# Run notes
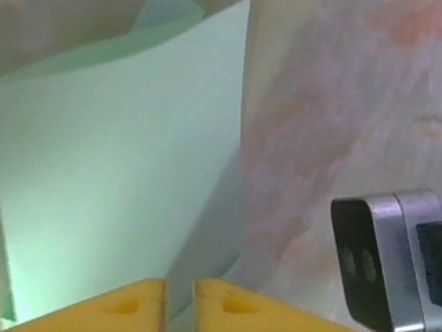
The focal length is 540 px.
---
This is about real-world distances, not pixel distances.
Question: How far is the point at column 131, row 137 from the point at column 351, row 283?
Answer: ~9.3 cm

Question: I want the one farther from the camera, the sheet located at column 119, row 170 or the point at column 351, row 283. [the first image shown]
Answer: The point at column 351, row 283, by depth.

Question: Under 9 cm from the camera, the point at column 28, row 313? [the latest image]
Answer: Nope.

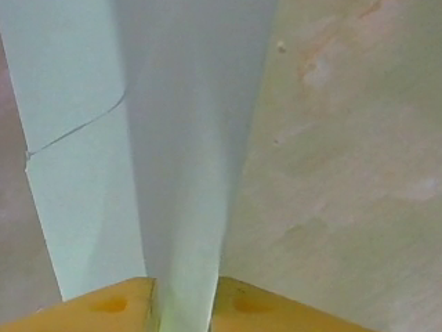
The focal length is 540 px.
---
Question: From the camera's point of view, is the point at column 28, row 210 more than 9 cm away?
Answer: Yep.

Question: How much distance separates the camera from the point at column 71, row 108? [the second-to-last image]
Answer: Approximately 13.2 cm.

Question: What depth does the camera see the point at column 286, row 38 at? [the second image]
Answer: 12.3 cm from the camera.

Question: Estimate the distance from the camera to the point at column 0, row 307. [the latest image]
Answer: It's about 12.4 cm away.

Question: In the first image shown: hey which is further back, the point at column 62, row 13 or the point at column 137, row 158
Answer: The point at column 137, row 158.

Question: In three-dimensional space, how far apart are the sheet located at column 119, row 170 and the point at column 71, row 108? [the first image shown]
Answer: Close to 2.6 cm.

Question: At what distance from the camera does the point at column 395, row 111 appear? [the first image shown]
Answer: It's roughly 31.7 cm from the lens.

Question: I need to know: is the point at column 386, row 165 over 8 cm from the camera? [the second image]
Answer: Yep.

